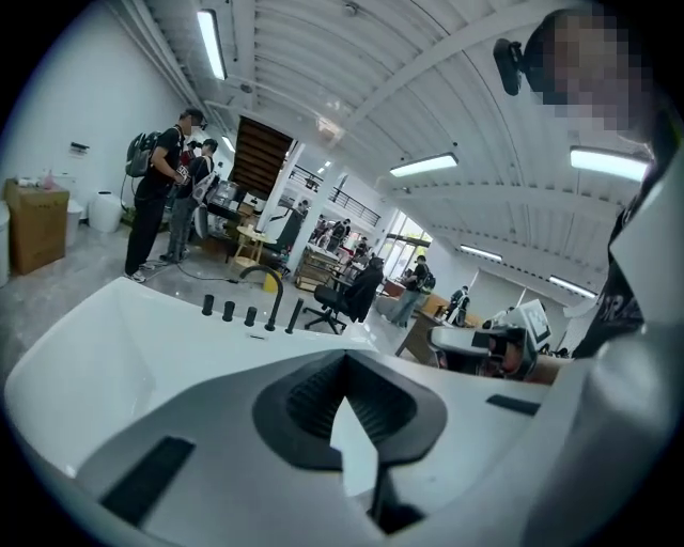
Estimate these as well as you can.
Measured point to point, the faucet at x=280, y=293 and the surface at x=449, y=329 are 2 ft apart.
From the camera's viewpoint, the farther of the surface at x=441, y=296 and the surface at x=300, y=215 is the surface at x=441, y=296.
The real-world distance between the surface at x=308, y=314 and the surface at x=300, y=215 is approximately 7 ft.
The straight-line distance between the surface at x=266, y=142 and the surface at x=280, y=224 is 6 ft.
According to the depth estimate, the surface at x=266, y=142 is 9 ft from the camera.
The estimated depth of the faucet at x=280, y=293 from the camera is 2 ft.
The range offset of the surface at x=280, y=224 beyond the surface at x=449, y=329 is 10 ft.
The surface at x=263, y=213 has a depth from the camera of 9 ft.
